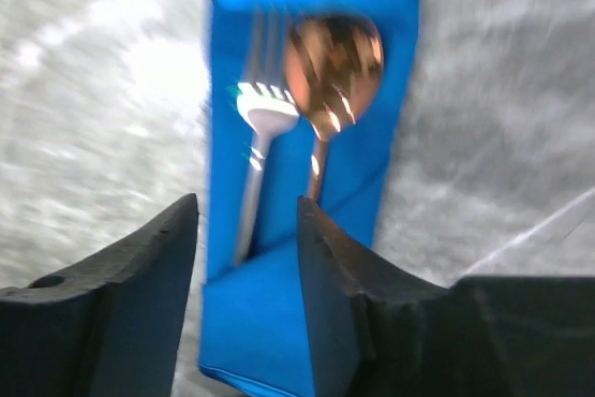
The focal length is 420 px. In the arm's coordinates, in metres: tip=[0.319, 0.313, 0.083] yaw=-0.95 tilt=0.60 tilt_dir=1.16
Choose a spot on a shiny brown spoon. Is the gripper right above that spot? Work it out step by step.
Shiny brown spoon: pixel (333, 55)
Spot straight below the gripper: (288, 155)
Gap right in the picture ≈ 0.021 m
Gap up in the picture ≈ 0.048 m
Picture right, in the arm's axes = (cos(yaw), sin(yaw)) = (cos(-0.95), sin(-0.95)) = (0.582, -0.813)
Picture up, in the arm's axes = (-sin(yaw), cos(yaw)) = (0.813, 0.582)
Move = gap right × picture right + gap up × picture up = 0.021 × (0.582, -0.813) + 0.048 × (0.813, 0.582) = (0.051, 0.011) m
Goal = tip + move = (0.319, 0.313) + (0.051, 0.011) = (0.370, 0.324) m
Length of the move = √(0.051² + 0.011²) = 0.052 m
Lined up (within 0.02 m)? 0.052 ≥ 0.02, so no
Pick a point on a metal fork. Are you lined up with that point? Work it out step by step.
Metal fork: pixel (267, 108)
Spot straight below the gripper: (288, 155)
Gap right in the picture ≈ -0.009 m
Gap up in the picture ≈ 0.021 m
Picture right, in the arm's axes = (cos(yaw), sin(yaw)) = (cos(-0.95), sin(-0.95)) = (0.582, -0.813)
Picture up, in the arm's axes = (-sin(yaw), cos(yaw)) = (0.813, 0.582)
Move = gap right × picture right + gap up × picture up = -0.009 × (0.582, -0.813) + 0.021 × (0.813, 0.582) = (0.012, 0.020) m
Goal = tip + move = (0.319, 0.313) + (0.012, 0.020) = (0.331, 0.333) m
Length of the move = √(0.012² + 0.020²) = 0.023 m
Lined up (within 0.02 m)? 0.023 ≥ 0.02, so no
